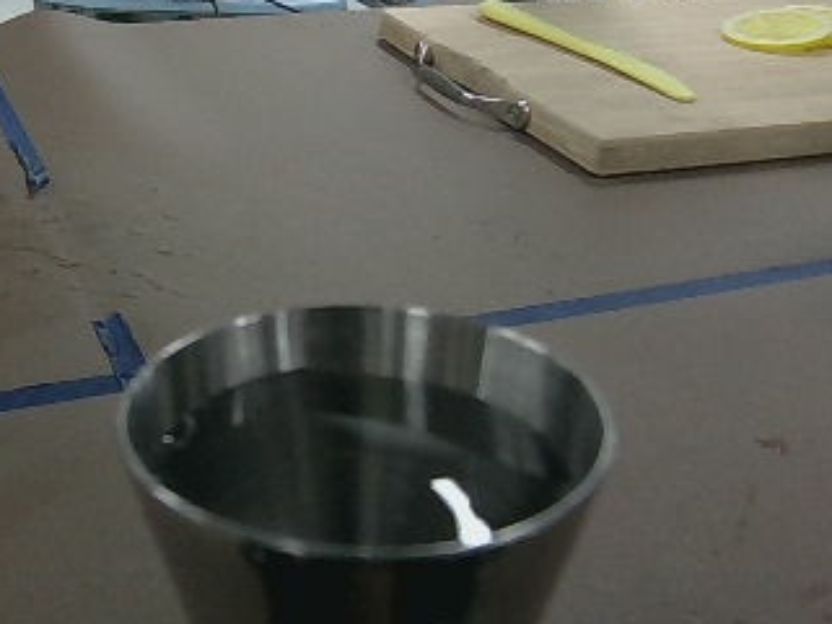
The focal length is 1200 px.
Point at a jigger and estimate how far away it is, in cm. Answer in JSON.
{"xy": [369, 482], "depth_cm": 18.6}
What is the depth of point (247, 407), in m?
0.187
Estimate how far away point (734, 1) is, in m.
0.769
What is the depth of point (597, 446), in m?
0.163
